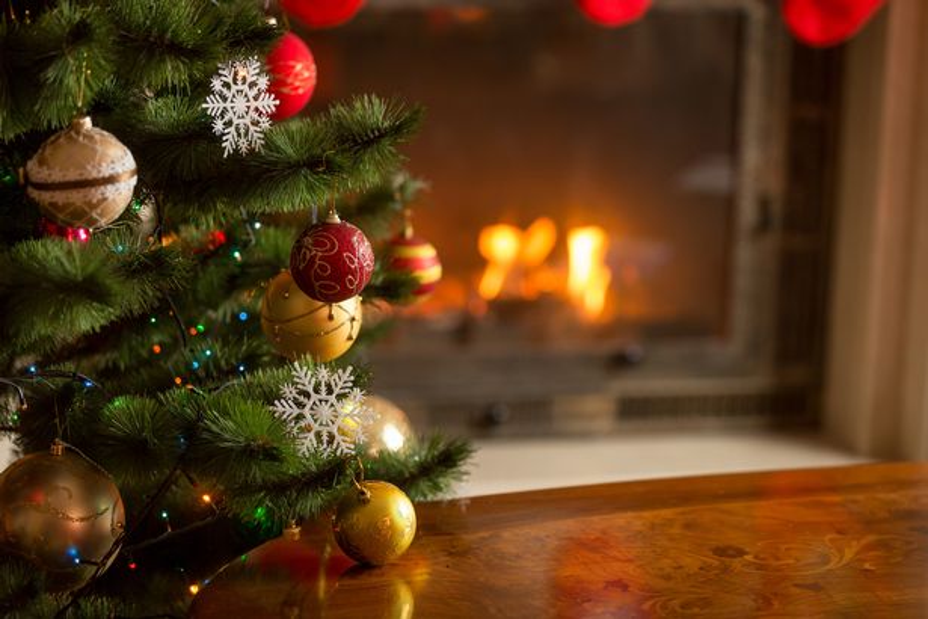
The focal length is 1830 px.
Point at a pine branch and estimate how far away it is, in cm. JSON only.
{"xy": [269, 169], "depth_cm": 135.8}
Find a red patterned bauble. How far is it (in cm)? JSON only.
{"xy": [332, 260], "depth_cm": 139.0}
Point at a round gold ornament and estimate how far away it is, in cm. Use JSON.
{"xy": [82, 175], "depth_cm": 127.1}
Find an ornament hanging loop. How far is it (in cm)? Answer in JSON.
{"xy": [82, 82], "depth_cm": 125.6}
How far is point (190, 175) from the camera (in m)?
1.383
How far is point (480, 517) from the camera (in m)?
1.467
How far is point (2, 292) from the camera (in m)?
1.281
